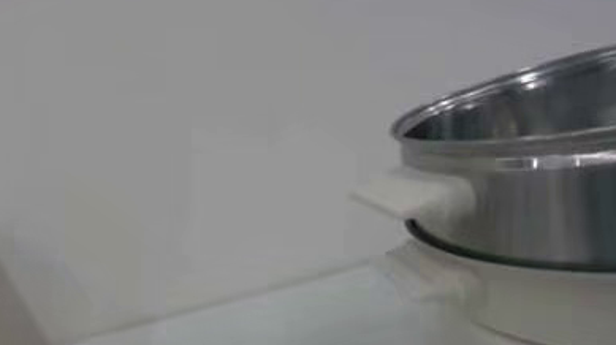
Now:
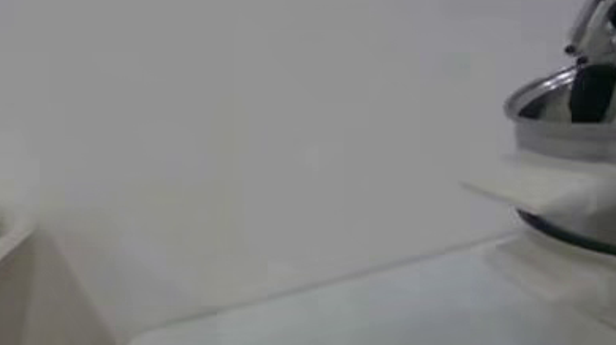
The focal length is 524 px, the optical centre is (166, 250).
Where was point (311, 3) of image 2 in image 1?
[239, 27]
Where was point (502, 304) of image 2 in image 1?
[410, 310]
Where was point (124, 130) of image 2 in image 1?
[62, 142]
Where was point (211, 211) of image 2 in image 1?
[147, 221]
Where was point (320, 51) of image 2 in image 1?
[248, 71]
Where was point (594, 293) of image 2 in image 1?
[455, 292]
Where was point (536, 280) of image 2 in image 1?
[411, 282]
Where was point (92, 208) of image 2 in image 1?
[31, 217]
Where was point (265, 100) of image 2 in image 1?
[197, 116]
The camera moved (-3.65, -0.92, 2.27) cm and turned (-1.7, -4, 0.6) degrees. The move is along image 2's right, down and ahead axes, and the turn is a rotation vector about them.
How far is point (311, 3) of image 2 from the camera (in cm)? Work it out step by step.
In image 1: (239, 27)
Lens distortion: small
With the camera's turn undone = (239, 27) rotated by (1.7, 4, -0.6) degrees = (275, 5)
Disparity in x = 275 - 311 = -36 px
Pixels from centre = 275 - 166 = 109 px
Depth = (focal length · move right - pixels from centre · move ahead) / disparity = (524 · (-3.65) - 109 · 2.27) / (-36) = (-1912.6 - 247.43) / (-36) = -2160.03 / (-36) = 60.0 cm
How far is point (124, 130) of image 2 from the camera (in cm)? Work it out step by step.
In image 1: (62, 142)
Lens distortion: small
With the camera's turn undone = (62, 142) rotated by (1.7, 4, -0.6) degrees = (98, 128)
Disparity in x = 98 - 124 = -26 px
Pixels from centre = 98 - 166 = -68 px
Depth = (focal length · move right - pixels from centre · move ahead) / disparity = (524 · (-3.65) - (-68) · 2.27) / (-26) = (-1912.6 - (-154.36)) / (-26) = -1758.24 / (-26) = 67.6 cm
